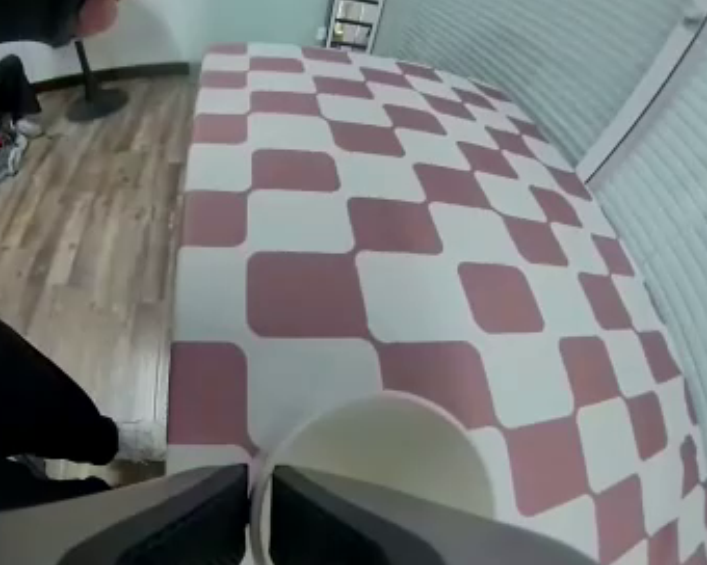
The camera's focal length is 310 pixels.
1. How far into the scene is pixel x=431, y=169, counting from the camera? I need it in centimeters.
37.0 centimeters from the camera.
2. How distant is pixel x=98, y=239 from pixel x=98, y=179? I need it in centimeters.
The distance is about 44.3 centimeters.
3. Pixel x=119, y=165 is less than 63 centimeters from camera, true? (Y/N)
N
